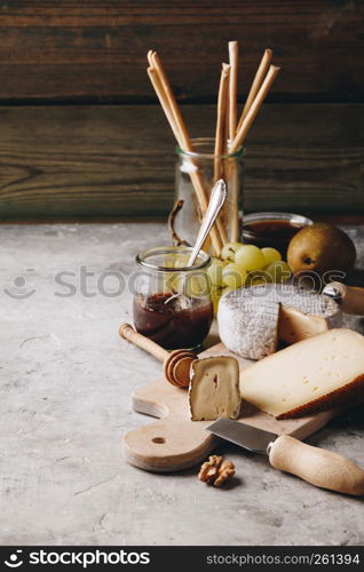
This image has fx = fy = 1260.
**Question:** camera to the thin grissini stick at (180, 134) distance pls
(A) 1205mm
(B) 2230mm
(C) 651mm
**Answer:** (A) 1205mm

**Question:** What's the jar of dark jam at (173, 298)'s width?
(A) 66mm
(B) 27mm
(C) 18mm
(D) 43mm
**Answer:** (A) 66mm

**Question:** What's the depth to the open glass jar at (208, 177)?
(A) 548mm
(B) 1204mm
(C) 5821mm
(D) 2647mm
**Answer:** (B) 1204mm

